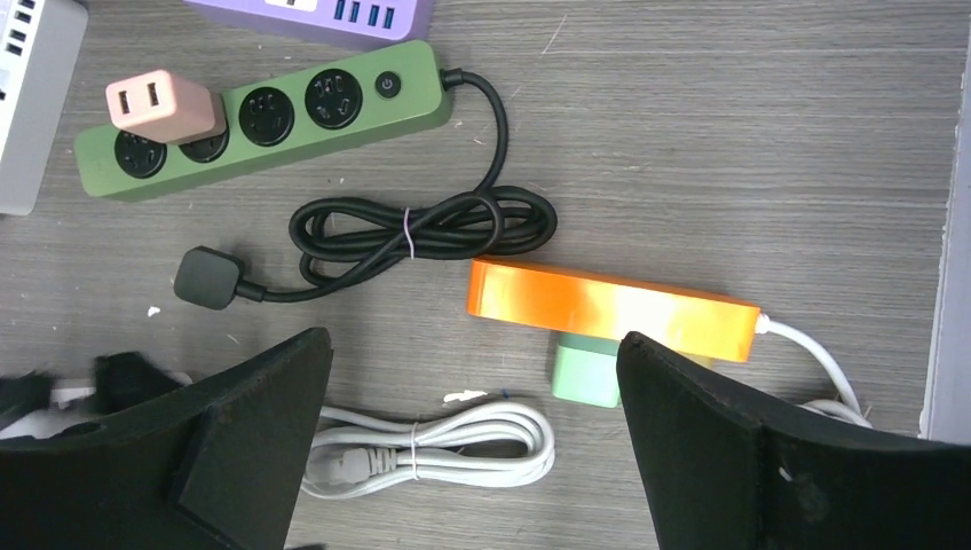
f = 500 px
For horizontal centring in the image, the pink charger has to move to the right.
Direction to move the gripper sideways, away from the green power strip: right.
